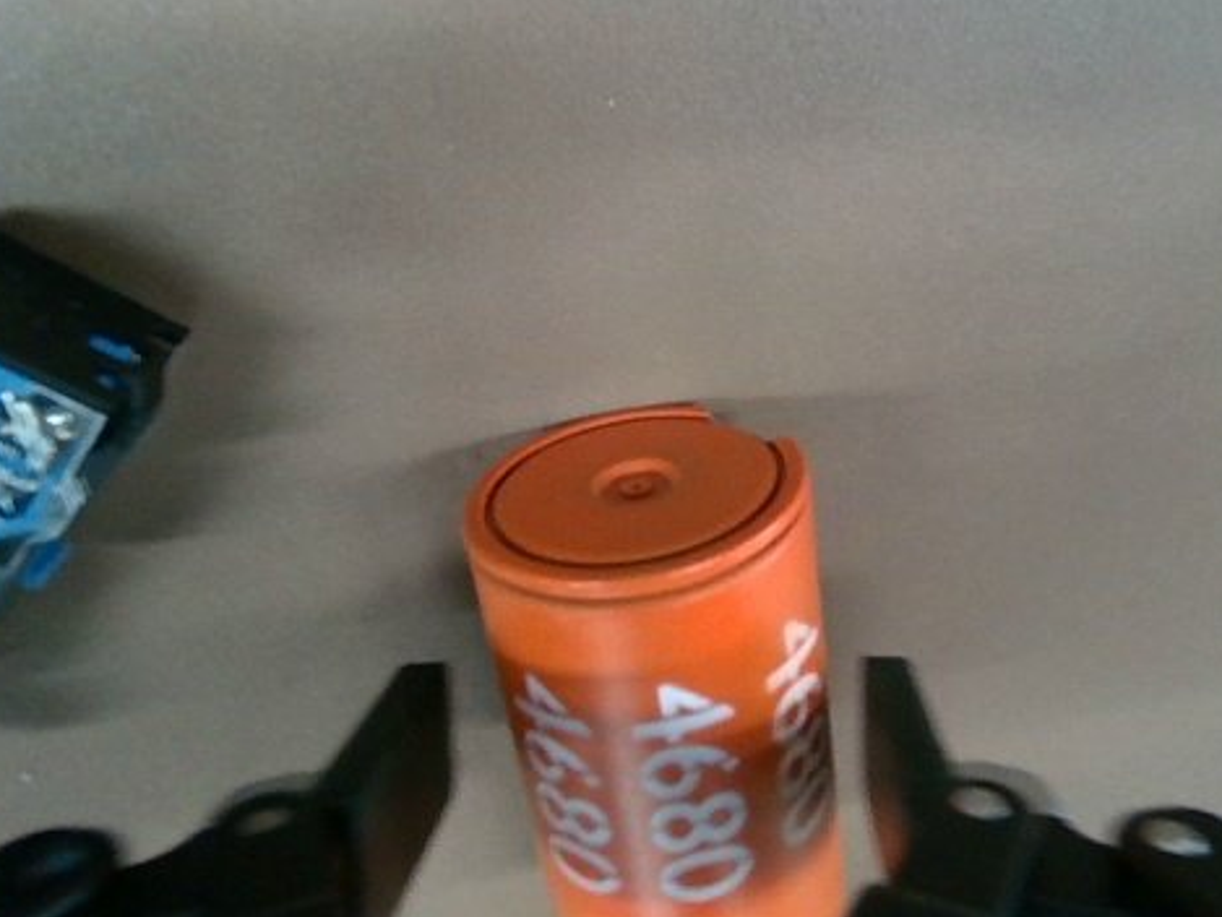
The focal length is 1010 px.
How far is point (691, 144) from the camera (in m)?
0.14
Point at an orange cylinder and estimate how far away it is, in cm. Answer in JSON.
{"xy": [652, 678], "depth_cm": 11.7}
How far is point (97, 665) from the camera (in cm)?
15.0
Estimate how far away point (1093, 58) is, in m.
0.14
